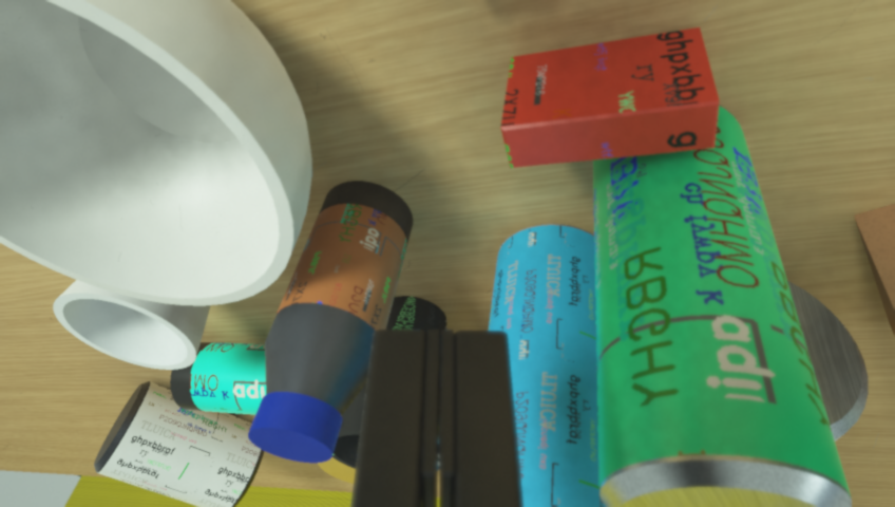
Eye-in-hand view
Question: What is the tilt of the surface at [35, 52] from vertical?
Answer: Roughly 39 degrees.

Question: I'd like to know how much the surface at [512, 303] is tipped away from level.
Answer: Roughly 90 degrees.

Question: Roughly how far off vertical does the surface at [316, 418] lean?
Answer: Roughly 0 degrees.

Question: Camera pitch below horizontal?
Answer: Roughly 40 degrees.

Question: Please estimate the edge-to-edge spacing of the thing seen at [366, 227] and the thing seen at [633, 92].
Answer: Roughly 0.075 metres.

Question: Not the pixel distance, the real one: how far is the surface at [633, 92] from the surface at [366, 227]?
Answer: Roughly 0.119 metres.

